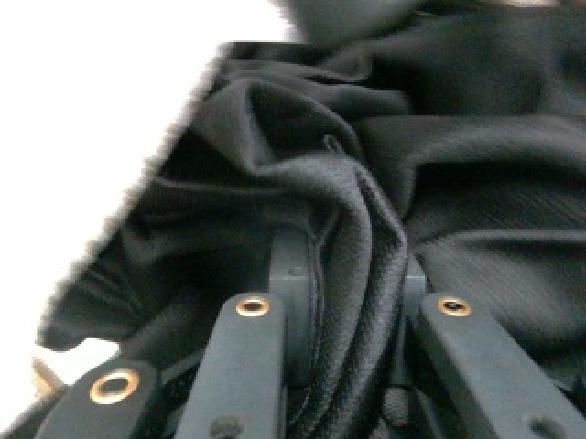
depth at the dark cloth at column 363, row 238: 8.1 cm.
sensor-to-spot at pixel column 464, row 134 distance: 9.2 cm.
distance the dark cloth at column 363, row 238 to the spot at pixel column 506, row 205: 3.6 cm.
measured depth of the spot at pixel column 508, row 273: 8.5 cm.
the spot at pixel column 215, row 288 to the spot at pixel column 231, row 125 dist: 4.2 cm.
the spot at pixel column 321, row 125 camera distance: 9.6 cm.
